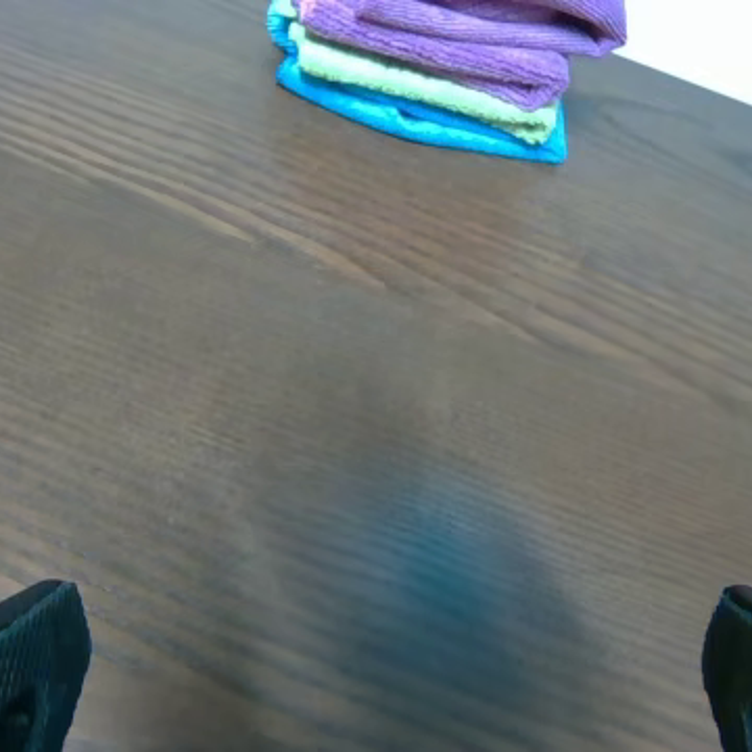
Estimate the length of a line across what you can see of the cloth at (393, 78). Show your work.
Actual size ≈ 15.0 cm
Edge pixels: (297, 47), (553, 129)
Size in pixels = √((553 - 297)² + (129 - 47)²) = 269 px
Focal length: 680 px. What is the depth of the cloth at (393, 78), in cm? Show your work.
Distance from the camera = focal length × actual size / size in pixels = 680 × 15.0 / 269 = 37.9 cm
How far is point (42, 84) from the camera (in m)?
0.335
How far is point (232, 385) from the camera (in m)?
0.253
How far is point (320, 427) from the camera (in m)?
0.252
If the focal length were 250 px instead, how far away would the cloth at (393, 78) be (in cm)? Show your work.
Distance from the camera = focal length × actual size / size in pixels = 250 × 15.0 / 269 = 13.9 cm
